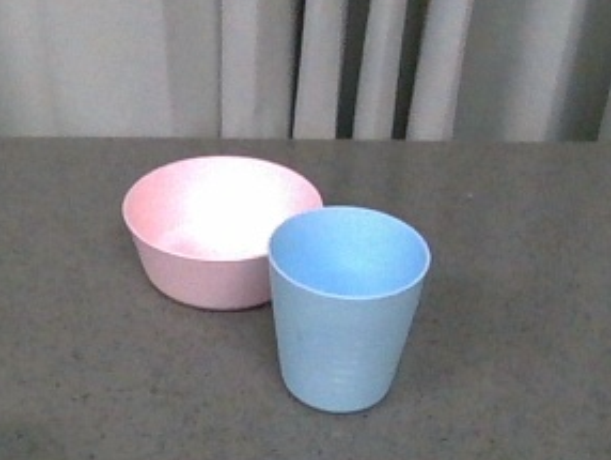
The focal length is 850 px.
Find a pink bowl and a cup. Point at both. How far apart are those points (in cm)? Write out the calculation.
Pink bowl: at (204, 217), depth ≈ 56.2 cm
Cup: at (351, 266), depth ≈ 44.1 cm
Offset in the image plane ≈ 8.2 cm
Depth offset = 56.2 - 44.1 = 12.1 cm
Straight-line distance = sqrt(offset in the image plane^2 + depth offset^2) = sqrt(8.2^2 + 12.1^2) = 14.6 cm
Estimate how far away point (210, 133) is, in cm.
69.6
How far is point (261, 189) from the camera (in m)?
0.552
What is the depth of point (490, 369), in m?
0.451
